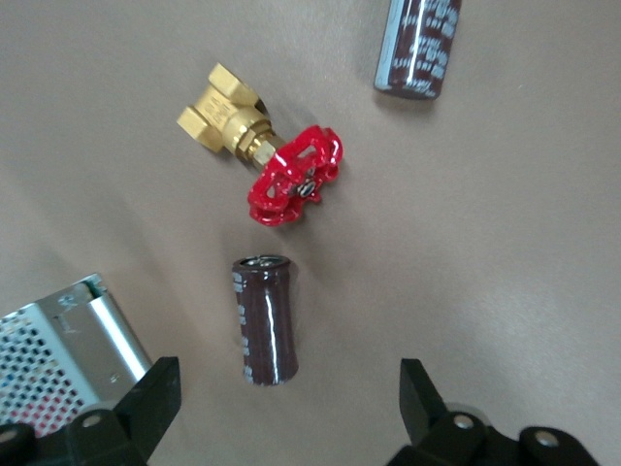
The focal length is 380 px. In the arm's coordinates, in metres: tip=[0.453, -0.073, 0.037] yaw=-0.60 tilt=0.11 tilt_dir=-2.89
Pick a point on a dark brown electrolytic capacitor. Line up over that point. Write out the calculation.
Dark brown electrolytic capacitor: pixel (264, 321)
Where the gripper would land: (298, 346)
Gap right in the image ~ -0.014 m
Gap up in the image ~ 0.019 m
Image right, in the arm's axes = (cos(yaw), sin(yaw)) = (cos(-0.60), sin(-0.60)) = (0.825, -0.565)
Image up, in the arm's axes = (-sin(yaw), cos(yaw)) = (0.565, 0.825)
Move = gap right * image right + gap up * image up = -0.014 * (0.825, -0.565) + 0.019 * (0.565, 0.825) = (-0.001, 0.024) m
Target = tip + move = (0.453, -0.073) + (-0.001, 0.024) = (0.452, -0.049) m
Distance to move = sqrt((-0.001)**2 + 0.024**2) = 0.024 m
Lined up before moving (within 0.02 m)? 0.024 >= 0.02, so no
